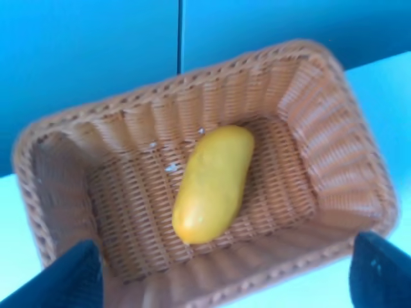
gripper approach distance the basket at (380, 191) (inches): 7.6
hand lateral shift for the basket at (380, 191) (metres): right 0.143
